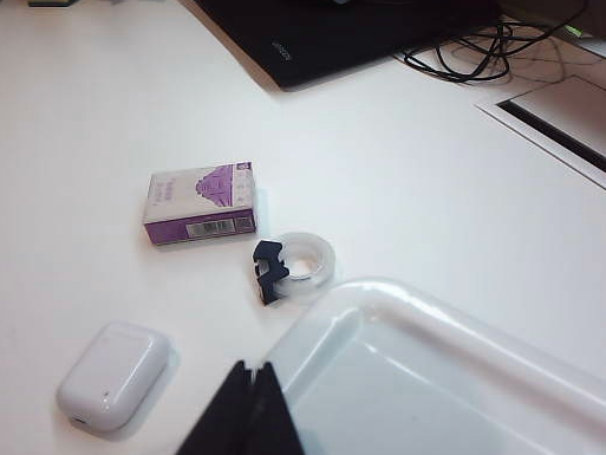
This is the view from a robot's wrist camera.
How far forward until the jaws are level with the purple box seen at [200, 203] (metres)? 0.236 m
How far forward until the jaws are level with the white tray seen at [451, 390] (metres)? 0.112 m
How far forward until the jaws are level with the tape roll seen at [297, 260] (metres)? 0.199 m
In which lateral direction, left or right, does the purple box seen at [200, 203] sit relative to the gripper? left
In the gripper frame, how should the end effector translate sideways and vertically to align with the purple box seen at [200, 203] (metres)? 0.067 m left, then 0.124 m down
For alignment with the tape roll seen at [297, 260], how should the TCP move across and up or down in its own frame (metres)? 0.001 m left, then 0.142 m down
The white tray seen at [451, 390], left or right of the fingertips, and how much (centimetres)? 7.9 cm right
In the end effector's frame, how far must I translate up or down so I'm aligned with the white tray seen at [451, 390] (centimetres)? 14.8 cm down
